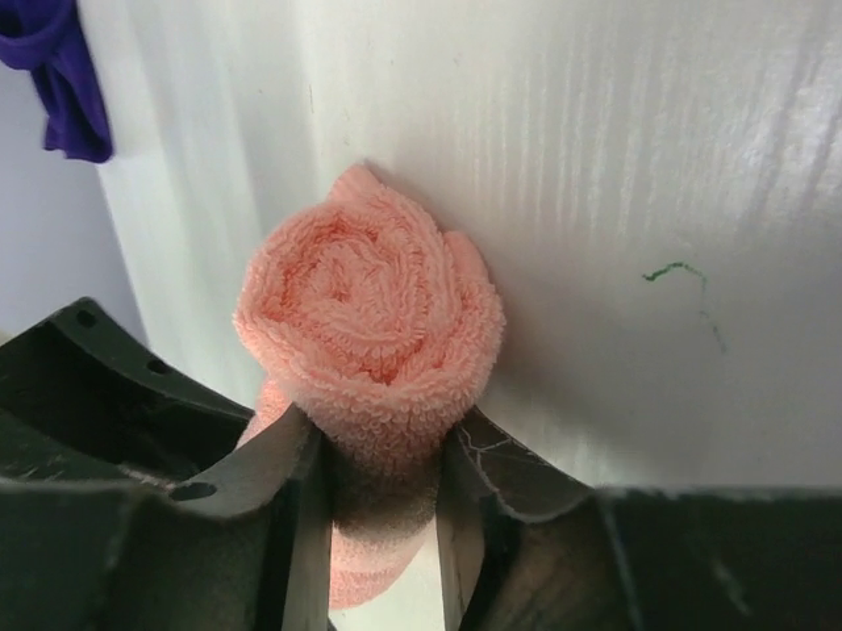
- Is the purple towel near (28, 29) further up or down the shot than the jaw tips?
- Up.
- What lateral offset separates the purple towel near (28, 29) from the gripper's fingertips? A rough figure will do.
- Left 26 centimeters.
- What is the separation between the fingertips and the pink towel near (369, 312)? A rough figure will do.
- About 3 centimeters.
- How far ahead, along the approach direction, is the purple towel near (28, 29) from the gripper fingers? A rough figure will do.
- About 34 centimeters.
